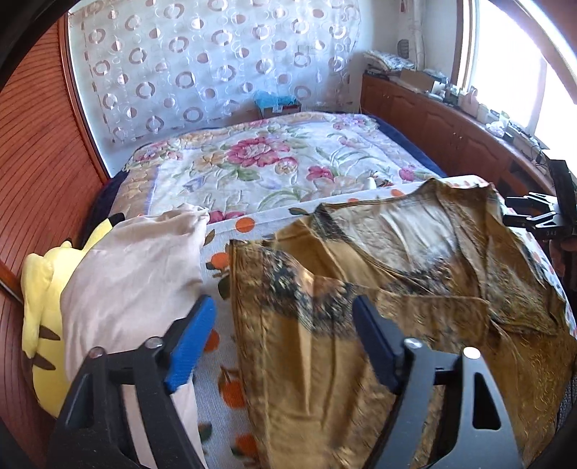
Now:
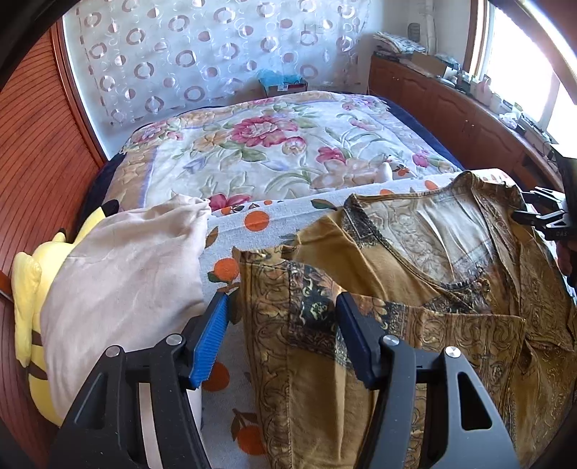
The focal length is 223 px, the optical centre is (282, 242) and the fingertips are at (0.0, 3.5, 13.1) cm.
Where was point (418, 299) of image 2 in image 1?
[375, 282]
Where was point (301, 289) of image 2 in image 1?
[272, 266]
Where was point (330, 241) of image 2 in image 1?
[301, 238]
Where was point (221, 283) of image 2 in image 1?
[215, 270]
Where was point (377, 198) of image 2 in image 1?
[343, 205]
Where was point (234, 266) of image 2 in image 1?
[227, 257]
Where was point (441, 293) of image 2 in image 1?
[398, 278]
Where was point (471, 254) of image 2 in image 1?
[432, 248]
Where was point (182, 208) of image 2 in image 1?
[187, 213]
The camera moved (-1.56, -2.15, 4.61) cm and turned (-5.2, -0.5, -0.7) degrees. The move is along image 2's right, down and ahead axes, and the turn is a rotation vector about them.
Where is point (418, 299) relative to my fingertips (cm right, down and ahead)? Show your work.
Match in image 1: (375, 282)
Lens distortion: too large to triangulate
Depth ~ 13.6 cm
Right of the camera ~ 9.8 cm
Down from the camera ~ 4.2 cm
Offset = (right, down, depth) - fingertips = (9.8, 4.2, 13.6) - (0.0, 3.5, 13.1) = (9.8, 0.7, 0.5) cm
Between the fingers? no
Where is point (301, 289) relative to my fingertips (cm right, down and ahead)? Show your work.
Match in image 1: (272, 266)
Lens distortion: small
Without the rotation = (272, 266) rotated by (5.2, 0.5, 0.7) degrees = (274, 246)
Shift in y = 246 - 289 = -43 px
Pixels from centre = 246 - 242 = 4 px
Depth = (focal length * move down - pixels from centre * move ahead) / shift = (223 * (-2.15) - 4 * 4.61) / (-43) = (-479.45 - 18.44) / (-43) = -497.89 / (-43) = 11.6 cm
Right of the camera = (x - centre x) * depth / focal length = (301 - 282) * 11.6 / 223 = 1.0 cm
Down from the camera = (y - centre y) * depth / focal length = (289 - 242) * 11.6 / 223 = 2.4 cm
Offset = (right, down, depth) - fingertips = (1.0, 2.4, 11.6) - (0.0, 3.5, 13.1) = (1.0, -1.1, -1.5) cm
Between the fingers? maybe
